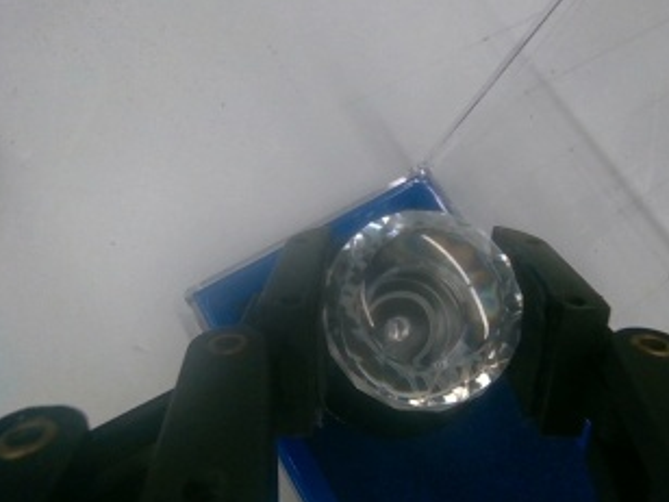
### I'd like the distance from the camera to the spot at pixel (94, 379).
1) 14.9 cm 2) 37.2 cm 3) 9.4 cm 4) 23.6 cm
1) 14.9 cm

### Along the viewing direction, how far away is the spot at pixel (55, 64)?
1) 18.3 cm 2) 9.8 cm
1) 18.3 cm

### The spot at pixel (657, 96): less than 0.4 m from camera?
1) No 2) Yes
2) Yes

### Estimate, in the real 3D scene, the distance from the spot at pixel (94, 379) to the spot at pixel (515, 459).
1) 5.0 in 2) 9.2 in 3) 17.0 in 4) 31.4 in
1) 5.0 in

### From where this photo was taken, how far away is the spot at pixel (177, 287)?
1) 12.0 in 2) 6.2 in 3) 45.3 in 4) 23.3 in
2) 6.2 in

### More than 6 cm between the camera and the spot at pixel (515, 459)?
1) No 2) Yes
2) Yes

